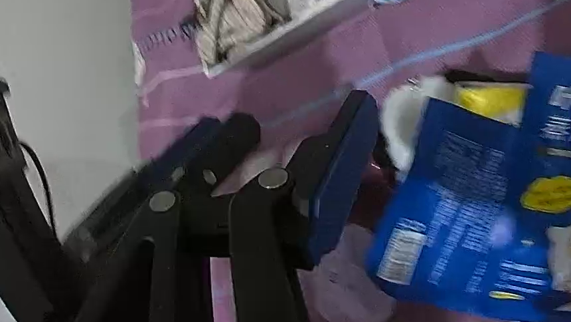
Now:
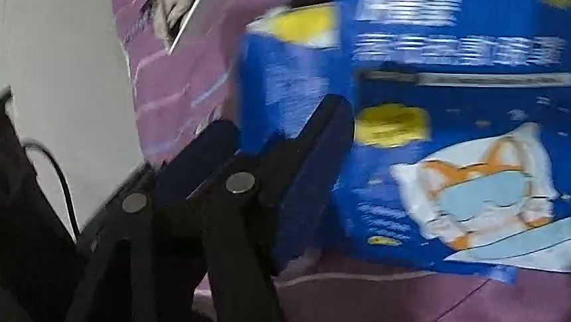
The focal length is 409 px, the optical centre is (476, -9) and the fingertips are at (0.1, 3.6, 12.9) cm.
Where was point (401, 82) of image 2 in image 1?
out of view
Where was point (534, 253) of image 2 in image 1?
out of view
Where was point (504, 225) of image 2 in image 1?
out of view
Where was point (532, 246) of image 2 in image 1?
out of view
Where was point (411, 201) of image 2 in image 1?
[556, 258]
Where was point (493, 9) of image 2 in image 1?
out of view
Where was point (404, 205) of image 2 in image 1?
[548, 262]
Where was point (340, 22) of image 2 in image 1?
[526, 103]
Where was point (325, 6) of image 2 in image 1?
[509, 86]
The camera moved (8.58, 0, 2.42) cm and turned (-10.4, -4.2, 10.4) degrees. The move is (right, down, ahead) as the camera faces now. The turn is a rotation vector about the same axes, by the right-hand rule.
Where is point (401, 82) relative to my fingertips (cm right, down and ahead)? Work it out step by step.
Same point in image 1: out of view, so can't triangulate
Depth by eye ~ 13.5 cm
Right of the camera = (x - centre x) * depth / focal length = (401 - 476) * 13.5 / 409 = -2.5 cm
Down from the camera = (y - centre y) * depth / focal length = (82 - (-9)) * 13.5 / 409 = 3.0 cm
Offset = (right, down, depth) - fingertips = (-2.5, 3.0, 13.5) - (0.1, 3.6, 12.9) = (-2.6, -0.6, 0.6) cm
Between the fingers? maybe
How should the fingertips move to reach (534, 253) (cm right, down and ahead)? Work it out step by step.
Same point in image 1: out of view, so can't triangulate
Depth by eye ~ 13.6 cm
Right of the camera ~ 2.3 cm
Down from the camera ~ 10.3 cm
Offset = (right, down, depth) - fingertips = (2.3, 10.3, 13.6) - (0.1, 3.6, 12.9) = (2.2, 6.7, 0.7) cm
Between the fingers? no
